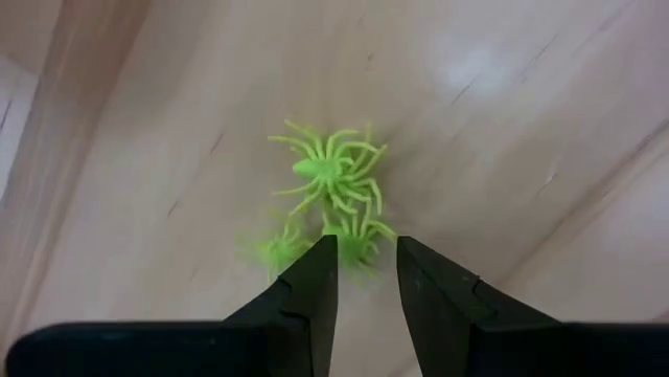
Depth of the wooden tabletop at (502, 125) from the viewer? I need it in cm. 10.2 centimetres
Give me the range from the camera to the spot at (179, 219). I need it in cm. 12.1 centimetres
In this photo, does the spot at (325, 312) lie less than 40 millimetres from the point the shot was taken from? No
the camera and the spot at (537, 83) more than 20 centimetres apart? No
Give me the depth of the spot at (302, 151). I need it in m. 0.109 metres
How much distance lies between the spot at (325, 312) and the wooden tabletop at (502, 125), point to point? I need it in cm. 7.5 centimetres
